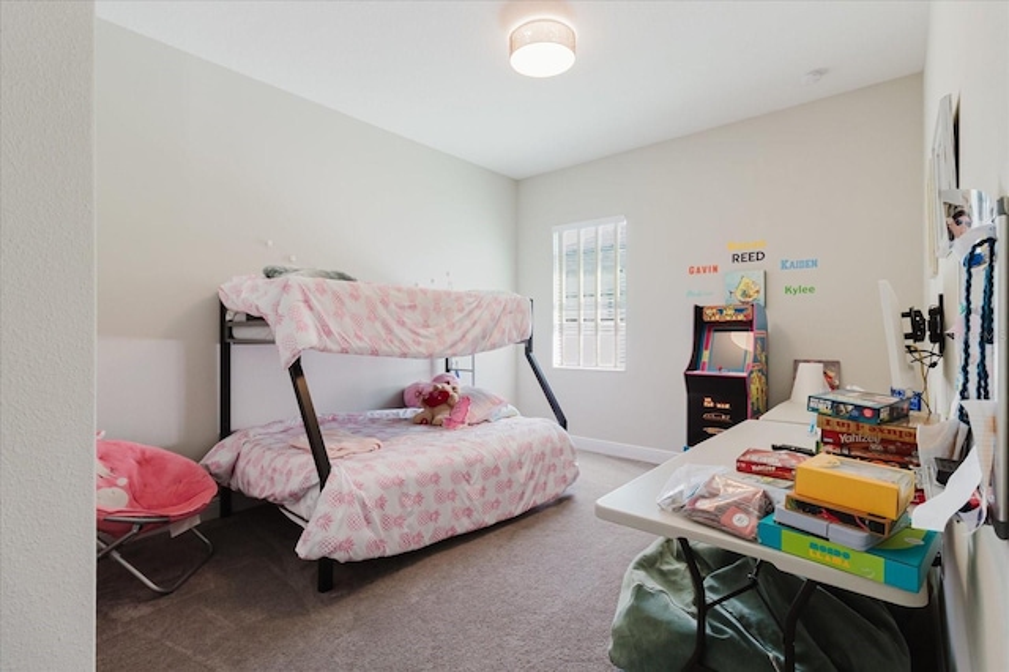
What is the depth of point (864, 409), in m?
1.342
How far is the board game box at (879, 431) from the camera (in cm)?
131.1
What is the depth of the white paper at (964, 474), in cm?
58.7
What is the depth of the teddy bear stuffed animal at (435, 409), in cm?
327.9
